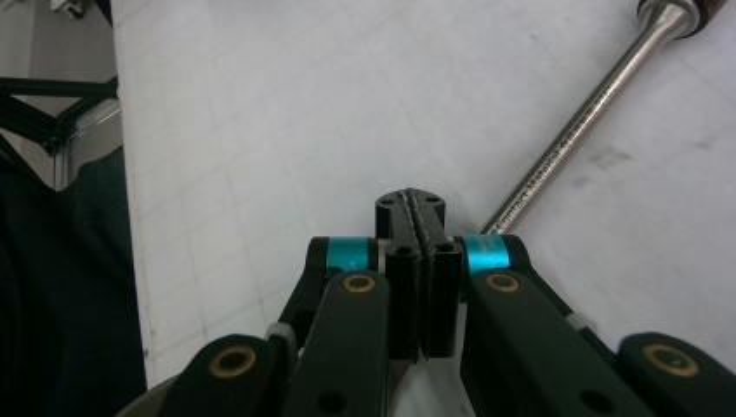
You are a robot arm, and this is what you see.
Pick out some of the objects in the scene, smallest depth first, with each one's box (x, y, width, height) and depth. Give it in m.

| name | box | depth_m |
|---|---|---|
| metal rod tool | [481, 0, 245, 235] | 0.101 |
| black metal frame | [0, 76, 118, 80] | 1.267 |

